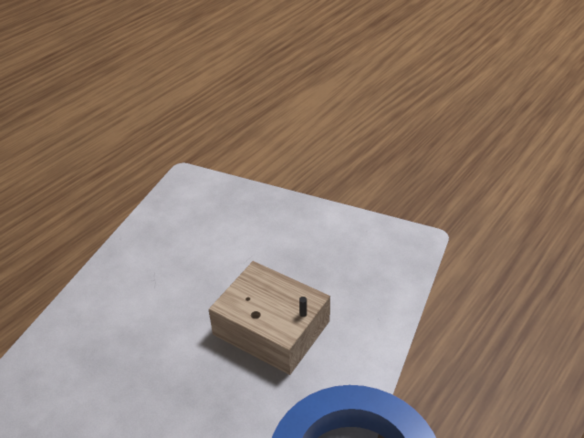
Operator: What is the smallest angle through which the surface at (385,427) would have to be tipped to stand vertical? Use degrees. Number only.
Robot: 0
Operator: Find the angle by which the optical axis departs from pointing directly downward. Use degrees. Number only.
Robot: 47
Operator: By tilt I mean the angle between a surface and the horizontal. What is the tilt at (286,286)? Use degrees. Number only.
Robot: 0
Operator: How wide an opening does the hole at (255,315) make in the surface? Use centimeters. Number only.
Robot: 0.8
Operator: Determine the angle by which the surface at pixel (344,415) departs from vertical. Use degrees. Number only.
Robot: 0
